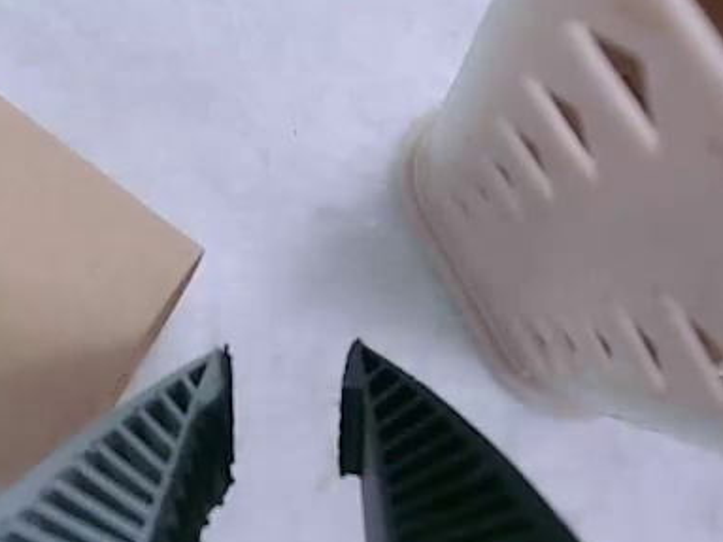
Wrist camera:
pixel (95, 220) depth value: 13.2 cm.
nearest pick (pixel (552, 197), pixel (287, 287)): Pixel (552, 197).
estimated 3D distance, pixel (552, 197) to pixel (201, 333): 8.7 cm.
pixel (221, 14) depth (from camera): 17.7 cm.
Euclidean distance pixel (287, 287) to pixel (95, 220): 5.4 cm.
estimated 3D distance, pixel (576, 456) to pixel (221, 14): 11.7 cm.
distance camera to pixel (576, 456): 18.3 cm.
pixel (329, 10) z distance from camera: 17.9 cm.
